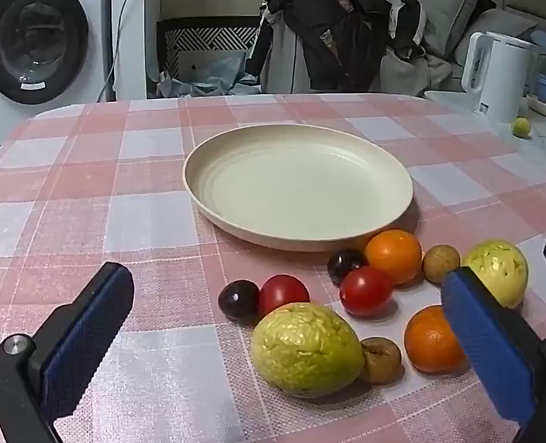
Q1. Find the depth of pixel (367, 323). Tell me briefly.
A1. It's roughly 9.9 inches from the lens.

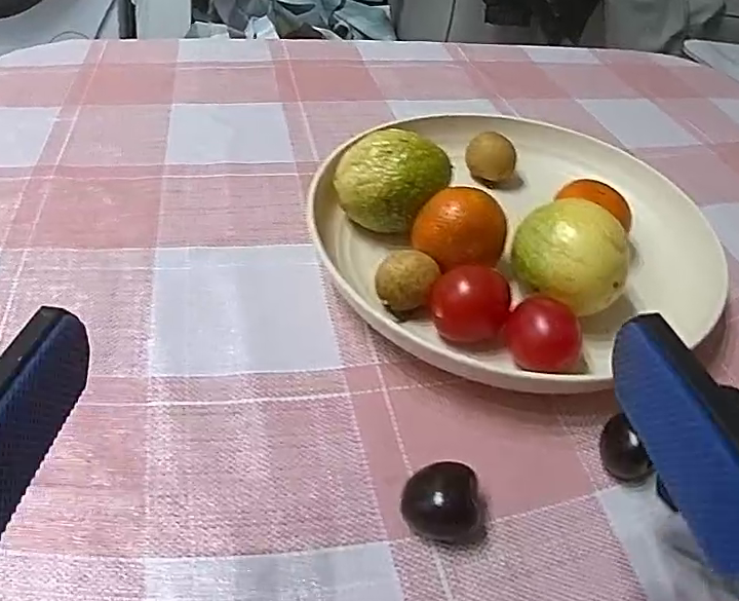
Q2. Find the depth of pixel (721, 186). Tell me briefly.
A2. It's roughly 16.1 inches from the lens.

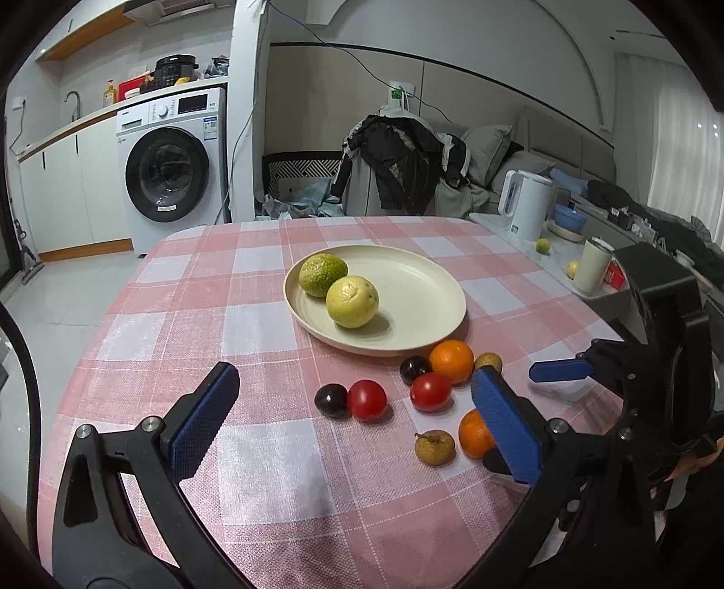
Q3. Find the depth of pixel (252, 55). Tell me briefly.
A3. It's roughly 41.5 inches from the lens.

